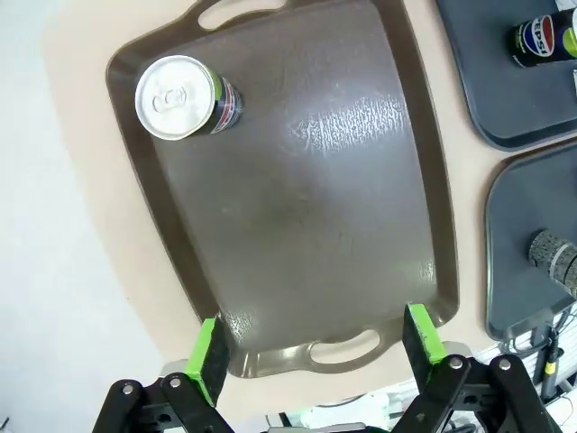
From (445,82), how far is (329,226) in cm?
19.3

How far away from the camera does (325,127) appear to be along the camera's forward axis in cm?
29.7

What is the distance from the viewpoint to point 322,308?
1.179 feet

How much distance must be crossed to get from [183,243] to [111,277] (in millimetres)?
120

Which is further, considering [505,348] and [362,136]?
[505,348]

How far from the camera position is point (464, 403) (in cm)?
8.4

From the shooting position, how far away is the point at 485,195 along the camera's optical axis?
0.323m

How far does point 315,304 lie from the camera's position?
0.358 m

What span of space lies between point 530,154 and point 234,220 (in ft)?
1.140

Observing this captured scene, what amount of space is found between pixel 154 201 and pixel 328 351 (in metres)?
0.260

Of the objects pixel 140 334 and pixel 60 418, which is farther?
pixel 60 418

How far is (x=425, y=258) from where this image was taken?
0.342 meters

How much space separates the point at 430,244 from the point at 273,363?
9.10 inches

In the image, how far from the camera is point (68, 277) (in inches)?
13.96

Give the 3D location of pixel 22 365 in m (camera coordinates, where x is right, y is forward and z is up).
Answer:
(-0.505, 0.425, -0.275)

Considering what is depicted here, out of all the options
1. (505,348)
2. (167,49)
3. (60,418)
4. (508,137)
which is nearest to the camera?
(167,49)

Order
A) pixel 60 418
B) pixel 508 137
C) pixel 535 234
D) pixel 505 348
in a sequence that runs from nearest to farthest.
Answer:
pixel 508 137
pixel 535 234
pixel 60 418
pixel 505 348

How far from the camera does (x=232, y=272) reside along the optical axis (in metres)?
0.343

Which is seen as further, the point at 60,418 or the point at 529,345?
the point at 529,345

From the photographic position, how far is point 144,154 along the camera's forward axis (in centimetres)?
29.2

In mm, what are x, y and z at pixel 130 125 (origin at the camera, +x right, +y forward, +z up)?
(-150, 278, 90)

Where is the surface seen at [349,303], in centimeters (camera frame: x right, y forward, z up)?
(6.9, 35.8, -9.3)

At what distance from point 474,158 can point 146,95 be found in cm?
31.7
